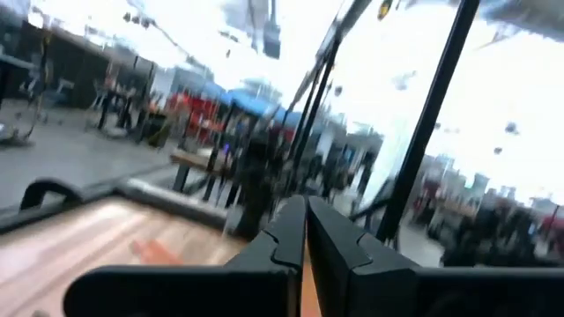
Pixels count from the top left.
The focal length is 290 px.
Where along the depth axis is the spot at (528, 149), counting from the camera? Around 127.8in.
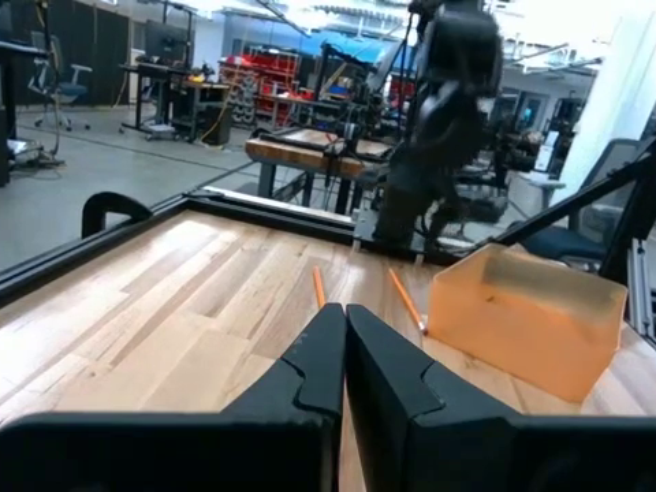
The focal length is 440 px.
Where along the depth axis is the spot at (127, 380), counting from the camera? Around 13.7in.
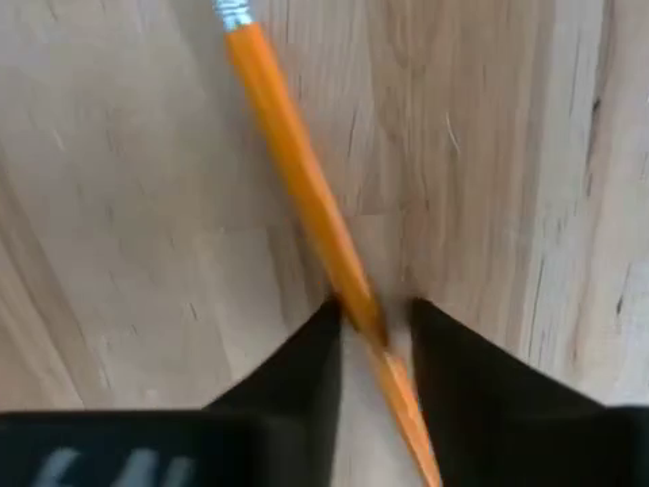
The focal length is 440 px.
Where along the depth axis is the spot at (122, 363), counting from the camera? Around 4.3in.
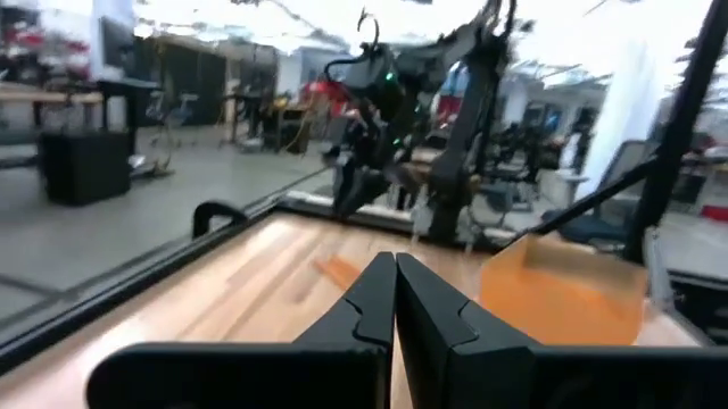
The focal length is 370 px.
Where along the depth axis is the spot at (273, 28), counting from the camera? Around 178.9in.
